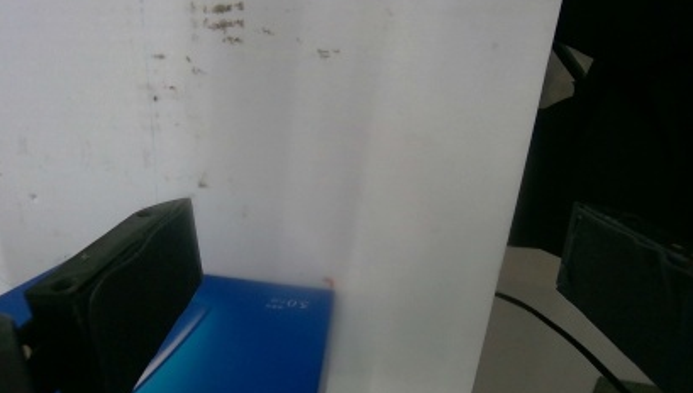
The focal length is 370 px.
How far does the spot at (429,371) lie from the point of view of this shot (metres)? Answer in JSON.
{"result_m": 0.346}
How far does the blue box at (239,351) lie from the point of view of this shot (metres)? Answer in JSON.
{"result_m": 0.239}
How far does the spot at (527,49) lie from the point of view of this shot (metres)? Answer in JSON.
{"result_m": 0.265}
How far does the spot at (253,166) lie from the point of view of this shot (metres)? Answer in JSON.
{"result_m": 0.298}
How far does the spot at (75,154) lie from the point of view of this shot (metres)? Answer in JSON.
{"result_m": 0.303}
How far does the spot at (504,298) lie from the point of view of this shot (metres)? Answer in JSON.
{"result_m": 1.053}
